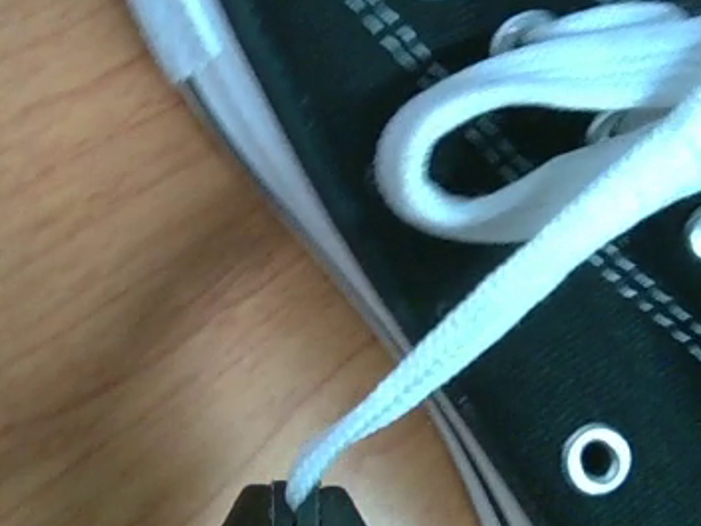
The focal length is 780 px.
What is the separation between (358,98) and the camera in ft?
0.325

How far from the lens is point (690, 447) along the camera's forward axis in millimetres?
107

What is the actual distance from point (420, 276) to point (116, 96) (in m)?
0.056

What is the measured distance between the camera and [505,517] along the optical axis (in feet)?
0.386

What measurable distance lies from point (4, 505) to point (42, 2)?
75 mm

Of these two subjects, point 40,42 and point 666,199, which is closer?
point 666,199

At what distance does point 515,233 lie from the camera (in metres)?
0.099

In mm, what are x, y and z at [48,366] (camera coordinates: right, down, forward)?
(-44, 15, 109)

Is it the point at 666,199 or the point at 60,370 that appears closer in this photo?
the point at 666,199

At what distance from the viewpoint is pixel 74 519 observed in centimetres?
10.8

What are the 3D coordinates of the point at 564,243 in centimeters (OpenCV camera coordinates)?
(2.3, -0.2, 8.7)

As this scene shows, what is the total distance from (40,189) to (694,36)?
0.089 metres

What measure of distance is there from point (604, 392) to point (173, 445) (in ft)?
0.201

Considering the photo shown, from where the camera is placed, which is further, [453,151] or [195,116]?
[195,116]

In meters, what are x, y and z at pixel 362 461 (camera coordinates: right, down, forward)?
(0.002, 0.032, 0.126)

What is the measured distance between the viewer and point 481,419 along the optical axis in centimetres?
10.3

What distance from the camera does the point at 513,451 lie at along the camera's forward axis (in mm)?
102

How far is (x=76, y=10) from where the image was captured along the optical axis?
118mm

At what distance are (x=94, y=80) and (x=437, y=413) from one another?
0.075 metres

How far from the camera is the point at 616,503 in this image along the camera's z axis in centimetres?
10.2
